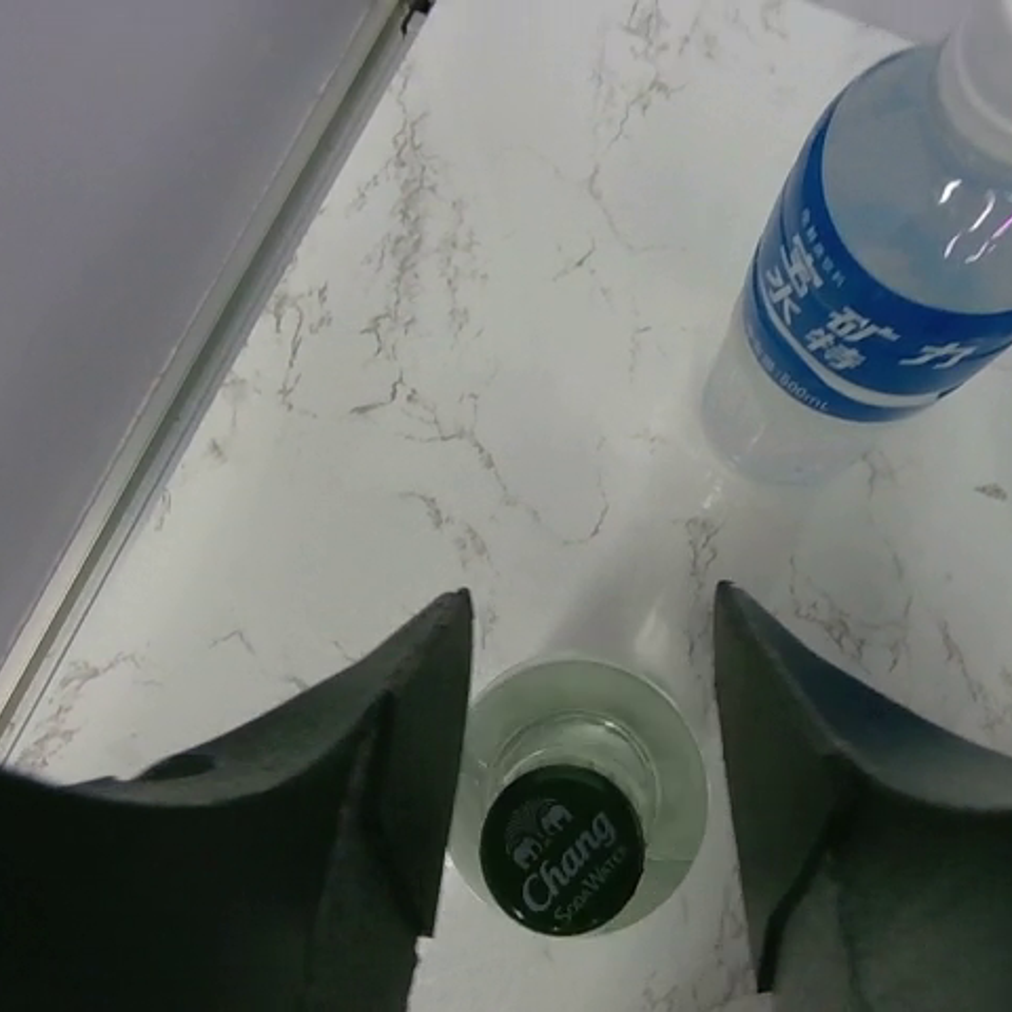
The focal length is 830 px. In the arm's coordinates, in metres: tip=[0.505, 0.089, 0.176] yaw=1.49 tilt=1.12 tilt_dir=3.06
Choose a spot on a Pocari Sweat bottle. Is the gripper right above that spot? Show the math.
Pocari Sweat bottle: at (941, 209)
Spot straight below the gripper: (595, 663)
Error right in the picture ≈ 0.064 m
Error up in the picture ≈ 0.069 m
Picture right, in the arm's axes = (cos(yaw), sin(yaw)) = (cos(1.49), sin(1.49)) = (0.081, 0.997)
Picture up, in the arm's axes = (-sin(yaw), cos(yaw)) = (-0.997, 0.081)
Move = error right * picture right + error up * picture up = 0.064 * (0.081, 0.997) + 0.069 * (-0.997, 0.081) = (-0.064, 0.069) m
Target = tip + move = (0.505, 0.089) + (-0.064, 0.069) = (0.441, 0.158) m
Distance to move = sqrt((-0.064)^2 + 0.069^2) = 0.094 m
Lined up (within 0.02 m)? 0.094 >= 0.02, so no
